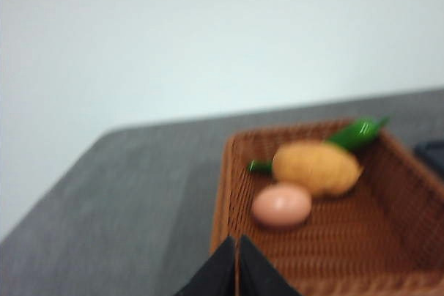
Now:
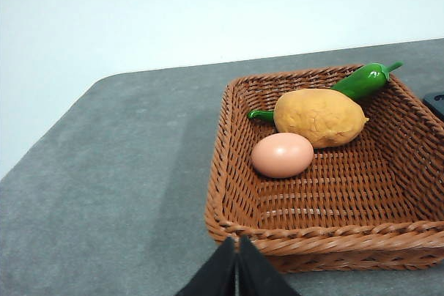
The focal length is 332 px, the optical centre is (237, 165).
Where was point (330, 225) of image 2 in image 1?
[330, 277]
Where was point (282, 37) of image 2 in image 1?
[278, 91]
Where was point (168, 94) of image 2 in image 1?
[171, 146]
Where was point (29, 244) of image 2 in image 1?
out of view
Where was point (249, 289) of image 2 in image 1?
on the gripper
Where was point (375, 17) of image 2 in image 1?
[364, 72]
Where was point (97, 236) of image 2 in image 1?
[100, 290]
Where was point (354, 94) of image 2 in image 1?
[348, 147]
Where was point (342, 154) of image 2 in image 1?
[340, 206]
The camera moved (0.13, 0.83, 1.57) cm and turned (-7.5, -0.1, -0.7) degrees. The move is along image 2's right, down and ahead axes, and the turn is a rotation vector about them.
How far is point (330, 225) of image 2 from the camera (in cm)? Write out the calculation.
In image 1: (330, 277)
Lens distortion: small
With the camera's turn undone = (330, 277) rotated by (7.5, 0.1, 0.7) degrees = (326, 232)
Parallax in y = 232 - 225 = 7 px, too small to triangulate
Estimated depth: about 27.3 cm
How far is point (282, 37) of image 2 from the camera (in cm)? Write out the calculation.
In image 1: (278, 91)
Lens distortion: small
With the camera's turn undone = (278, 91) rotated by (7.5, 0.1, 0.7) degrees = (281, 44)
Parallax in y = 44 - 37 = 7 px, too small to triangulate
Estimated depth: about 68.1 cm
